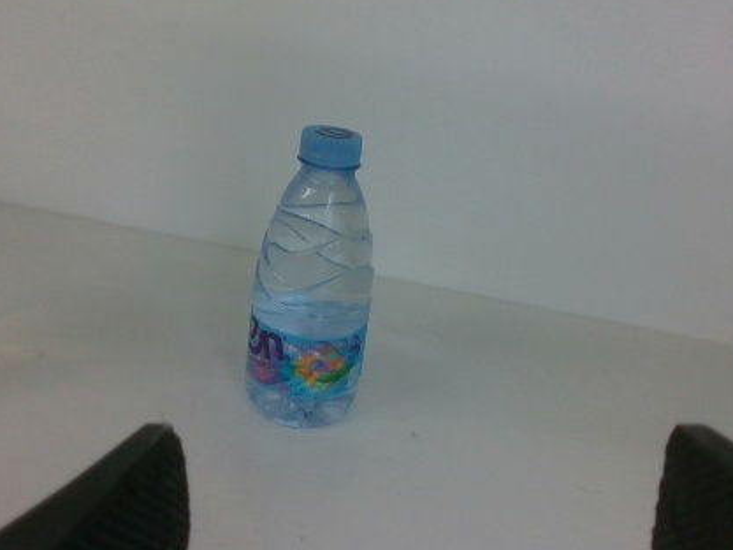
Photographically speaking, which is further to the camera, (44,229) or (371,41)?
(44,229)

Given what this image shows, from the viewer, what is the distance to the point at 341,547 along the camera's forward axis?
377 mm

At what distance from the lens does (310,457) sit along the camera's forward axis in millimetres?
437

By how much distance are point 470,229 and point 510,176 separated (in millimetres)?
56

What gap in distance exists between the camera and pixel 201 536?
1.217 feet

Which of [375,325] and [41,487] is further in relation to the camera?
[375,325]

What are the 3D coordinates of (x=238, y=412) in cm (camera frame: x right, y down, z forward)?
(-7.5, 8.0, 46.7)

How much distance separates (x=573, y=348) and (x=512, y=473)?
0.19 metres

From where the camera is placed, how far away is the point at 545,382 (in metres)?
0.56

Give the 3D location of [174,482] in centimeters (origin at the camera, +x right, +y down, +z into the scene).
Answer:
(-2.6, 2.9, 11.1)

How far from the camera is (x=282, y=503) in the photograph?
0.40 meters

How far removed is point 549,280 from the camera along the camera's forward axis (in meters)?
0.67

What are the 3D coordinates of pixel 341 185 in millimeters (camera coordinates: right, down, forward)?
(-13, -47, 413)

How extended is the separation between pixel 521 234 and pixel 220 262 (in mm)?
249

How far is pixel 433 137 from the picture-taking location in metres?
0.63

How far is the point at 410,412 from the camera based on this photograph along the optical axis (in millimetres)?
494

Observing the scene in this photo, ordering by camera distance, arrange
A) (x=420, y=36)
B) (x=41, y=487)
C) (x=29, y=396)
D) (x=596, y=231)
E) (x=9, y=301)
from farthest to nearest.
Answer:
(x=596, y=231) → (x=420, y=36) → (x=9, y=301) → (x=29, y=396) → (x=41, y=487)

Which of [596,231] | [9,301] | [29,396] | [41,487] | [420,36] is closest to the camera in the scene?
[41,487]

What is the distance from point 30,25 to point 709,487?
666mm

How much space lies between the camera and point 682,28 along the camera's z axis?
57.2cm

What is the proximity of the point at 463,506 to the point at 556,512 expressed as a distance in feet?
0.17

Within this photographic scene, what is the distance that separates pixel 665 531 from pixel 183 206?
615mm

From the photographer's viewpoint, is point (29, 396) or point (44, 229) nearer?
point (29, 396)
